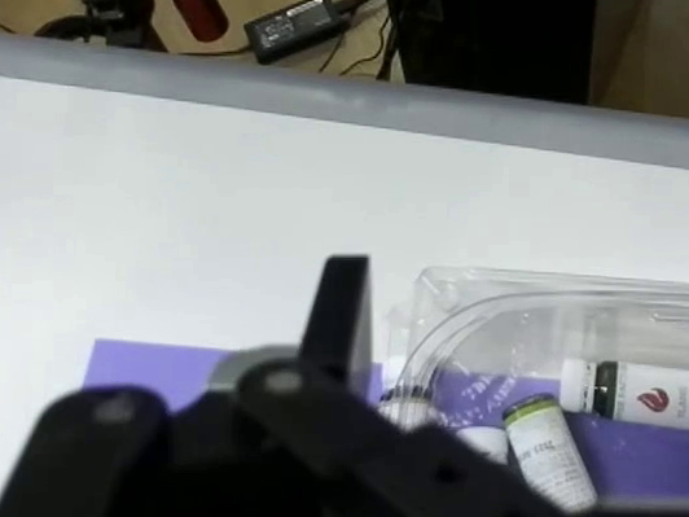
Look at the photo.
whats closer to the camera pixel (614, 353) or pixel (84, 145)
Answer: Pixel (614, 353).
Estimate the true distance between pixel (84, 145) and the white bench at (7, 210).
Answer: Approx. 5.0 cm.
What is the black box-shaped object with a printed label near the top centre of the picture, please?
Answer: A power adapter
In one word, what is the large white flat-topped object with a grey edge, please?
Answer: Table
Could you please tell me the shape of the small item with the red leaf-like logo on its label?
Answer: Roughly cylindrical
